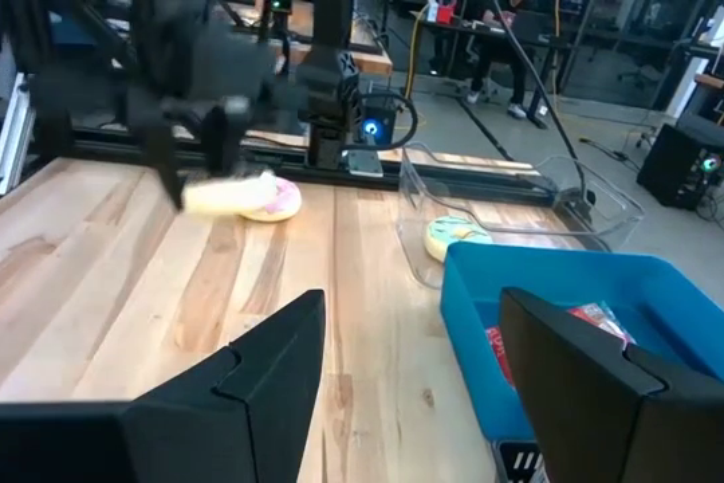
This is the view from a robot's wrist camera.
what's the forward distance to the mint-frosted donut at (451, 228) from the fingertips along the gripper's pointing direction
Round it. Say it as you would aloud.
forty centimetres
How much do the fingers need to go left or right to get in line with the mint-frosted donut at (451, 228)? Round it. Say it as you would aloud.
seven centimetres right
